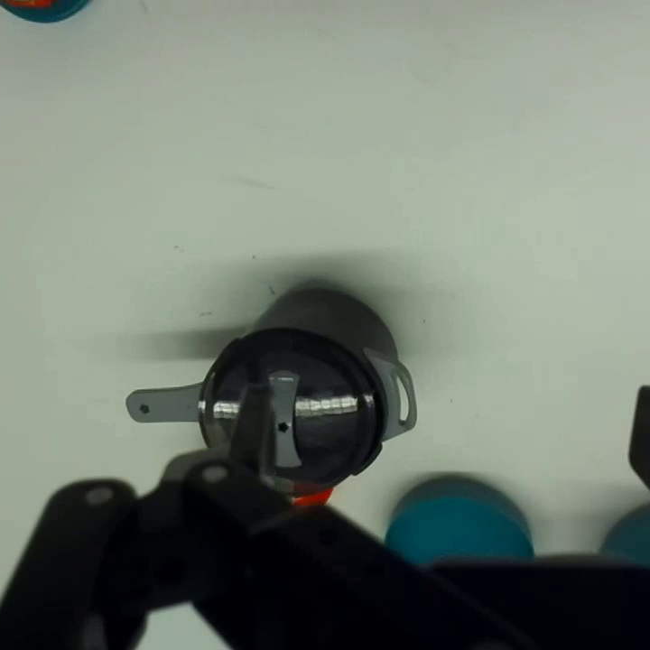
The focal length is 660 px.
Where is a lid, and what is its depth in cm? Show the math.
Position in the image: (323, 385)
Opposite edges: (216, 362), (374, 451)
Apparent size = √((374 - 216)² + (451 - 362)²) = 181 px
Physical size ≈ 11.4 cm
Distance = focal length · physical size / apparent size = 660 · 11.4 / 181 = 41.6 cm
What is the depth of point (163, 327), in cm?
51.5
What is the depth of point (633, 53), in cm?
38.1
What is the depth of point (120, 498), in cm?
10.9
